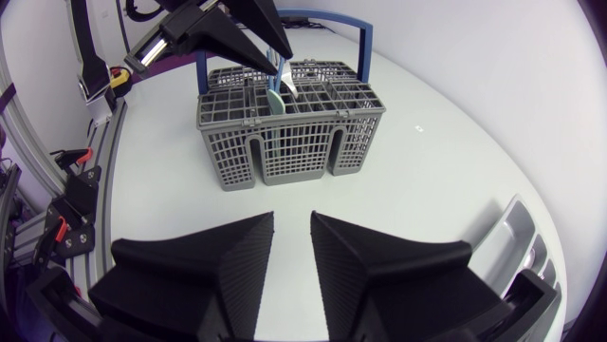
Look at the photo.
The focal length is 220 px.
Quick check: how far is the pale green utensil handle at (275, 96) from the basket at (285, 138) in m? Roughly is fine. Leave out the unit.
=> 0.05
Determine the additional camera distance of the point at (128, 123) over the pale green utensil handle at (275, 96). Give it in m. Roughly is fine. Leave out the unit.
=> 0.19
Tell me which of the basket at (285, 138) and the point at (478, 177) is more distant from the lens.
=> point at (478, 177)
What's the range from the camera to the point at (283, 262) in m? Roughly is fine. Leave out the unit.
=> 0.23
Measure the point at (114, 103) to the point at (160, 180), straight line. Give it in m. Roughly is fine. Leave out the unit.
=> 0.29
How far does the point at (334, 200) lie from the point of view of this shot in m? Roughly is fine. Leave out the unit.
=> 0.29
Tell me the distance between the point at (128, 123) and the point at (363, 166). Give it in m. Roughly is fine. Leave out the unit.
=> 0.53
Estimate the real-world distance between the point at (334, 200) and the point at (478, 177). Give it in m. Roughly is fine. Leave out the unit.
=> 0.33
